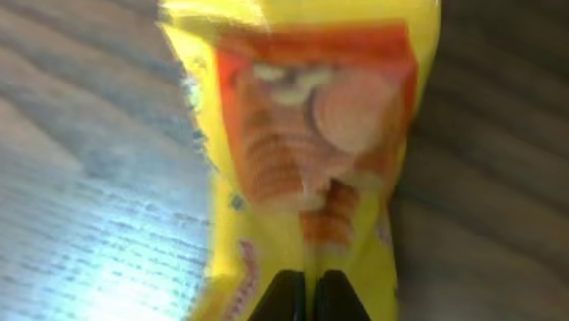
what is distance between the spot at pixel x=43, y=304 and the spot at pixel x=52, y=169
[A] 3.8 centimetres
[B] 1.8 centimetres
Answer:
A
From the camera, how far is the spot at pixel x=43, y=304?
[A] 14.7 centimetres
[B] 5.8 centimetres
[C] 9.2 centimetres
Answer:
A
distance the spot at pixel x=150, y=233 and the spot at pixel x=92, y=18
[A] 3.7 centimetres
[B] 9.8 centimetres
[C] 6.0 centimetres
[D] 2.2 centimetres
Answer:
C
depth from camera for the spot at pixel x=506, y=75
[A] 27.0 centimetres
[B] 13.5 centimetres
Answer:
B
Tell me the distance from the viewpoint to the spot at pixel x=92, y=18.
[A] 13.6 centimetres
[B] 23.6 centimetres
Answer:
A
For the log: distance between the spot at pixel x=81, y=282 and the spot at pixel x=92, y=315?
Answer:
1.0 centimetres
i need the depth for the spot at pixel x=81, y=282
[A] 21.3 centimetres
[B] 44.9 centimetres
[C] 30.9 centimetres
[D] 14.6 centimetres
Answer:
D
